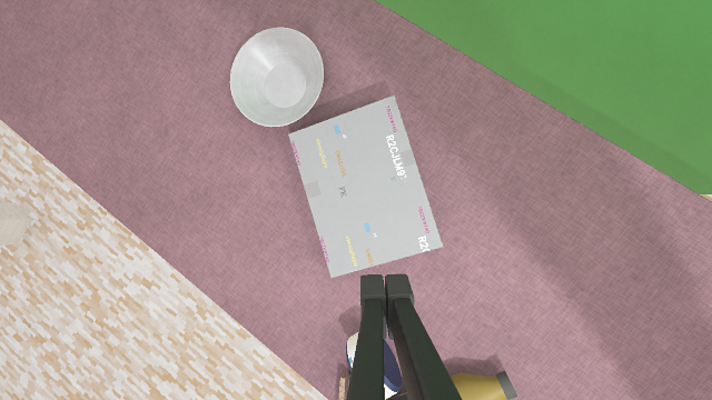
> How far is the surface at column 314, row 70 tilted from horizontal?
43°
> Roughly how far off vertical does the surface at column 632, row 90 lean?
0°
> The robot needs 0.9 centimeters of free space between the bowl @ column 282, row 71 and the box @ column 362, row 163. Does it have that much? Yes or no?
yes
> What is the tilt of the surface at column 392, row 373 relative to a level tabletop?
90°
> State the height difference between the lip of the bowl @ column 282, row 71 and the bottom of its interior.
3.3 centimeters
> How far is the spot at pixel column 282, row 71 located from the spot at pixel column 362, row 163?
20.6 centimeters
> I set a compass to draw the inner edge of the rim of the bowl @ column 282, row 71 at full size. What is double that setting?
13.9 centimeters
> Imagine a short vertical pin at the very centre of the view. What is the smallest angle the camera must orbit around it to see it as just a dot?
10°
